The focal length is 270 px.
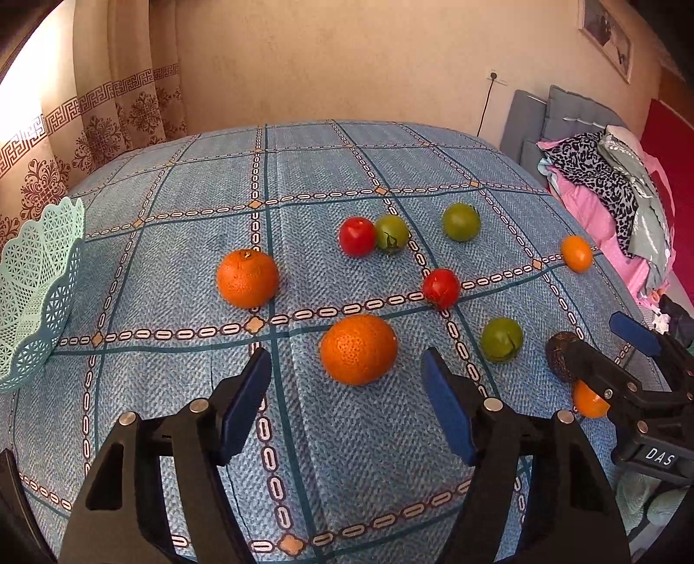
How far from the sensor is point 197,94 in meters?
0.791

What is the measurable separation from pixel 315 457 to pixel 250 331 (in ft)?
0.273

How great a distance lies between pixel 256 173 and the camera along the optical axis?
27.0cm

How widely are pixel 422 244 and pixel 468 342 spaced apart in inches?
3.68

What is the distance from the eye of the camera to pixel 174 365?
5.23 inches

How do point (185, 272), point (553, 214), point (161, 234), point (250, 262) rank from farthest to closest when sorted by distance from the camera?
point (553, 214)
point (161, 234)
point (185, 272)
point (250, 262)

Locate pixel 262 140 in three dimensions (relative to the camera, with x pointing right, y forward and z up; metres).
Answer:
(-0.121, 0.344, 0.216)

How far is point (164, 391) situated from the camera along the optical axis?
0.399 ft

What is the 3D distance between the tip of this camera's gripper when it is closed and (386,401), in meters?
0.037

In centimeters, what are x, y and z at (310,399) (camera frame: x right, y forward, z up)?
(-1.8, 13.3, -6.1)

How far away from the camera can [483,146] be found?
39.4 cm

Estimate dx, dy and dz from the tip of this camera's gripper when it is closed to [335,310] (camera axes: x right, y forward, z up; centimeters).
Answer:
(-0.5, 4.0, 1.8)

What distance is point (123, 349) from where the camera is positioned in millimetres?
128

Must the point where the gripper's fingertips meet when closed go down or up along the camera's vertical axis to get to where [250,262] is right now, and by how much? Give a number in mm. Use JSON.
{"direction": "up", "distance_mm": 48}

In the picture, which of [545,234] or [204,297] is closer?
[204,297]

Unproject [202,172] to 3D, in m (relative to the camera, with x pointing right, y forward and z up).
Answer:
(-0.169, 0.268, 0.135)

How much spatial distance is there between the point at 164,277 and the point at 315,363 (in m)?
0.133

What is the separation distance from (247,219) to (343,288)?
0.113 meters

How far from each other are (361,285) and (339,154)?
21.3 centimetres

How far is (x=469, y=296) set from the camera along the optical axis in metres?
0.186

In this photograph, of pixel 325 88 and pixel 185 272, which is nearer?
pixel 185 272

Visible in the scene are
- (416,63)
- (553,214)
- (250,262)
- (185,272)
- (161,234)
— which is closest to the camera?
(250,262)

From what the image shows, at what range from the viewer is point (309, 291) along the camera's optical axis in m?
0.178

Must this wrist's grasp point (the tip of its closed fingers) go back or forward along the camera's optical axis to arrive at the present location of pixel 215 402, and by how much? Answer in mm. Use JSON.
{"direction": "back", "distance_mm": 58}

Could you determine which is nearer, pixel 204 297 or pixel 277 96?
pixel 204 297

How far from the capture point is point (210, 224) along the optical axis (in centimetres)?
21.4

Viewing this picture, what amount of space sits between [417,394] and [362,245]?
0.352ft
